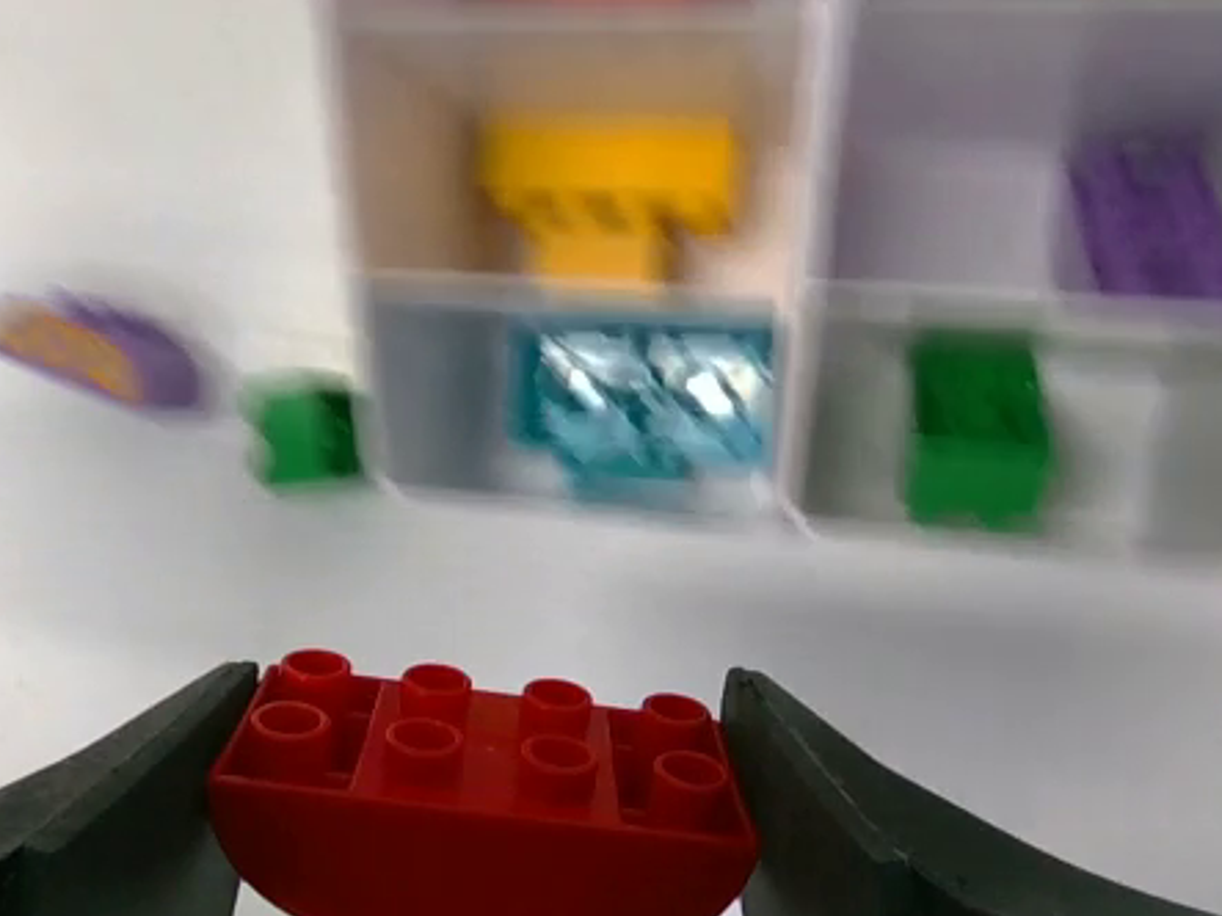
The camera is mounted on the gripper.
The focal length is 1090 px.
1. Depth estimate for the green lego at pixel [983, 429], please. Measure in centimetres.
About 26 cm from the camera.
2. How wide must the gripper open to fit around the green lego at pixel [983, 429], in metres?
Approximately 0.03 m.
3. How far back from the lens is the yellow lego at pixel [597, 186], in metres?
The depth is 0.27 m.
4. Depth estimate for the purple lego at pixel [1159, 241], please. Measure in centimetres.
Roughly 24 cm from the viewpoint.
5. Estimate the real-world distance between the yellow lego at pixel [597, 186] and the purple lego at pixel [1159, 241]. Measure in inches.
Close to 5 in.
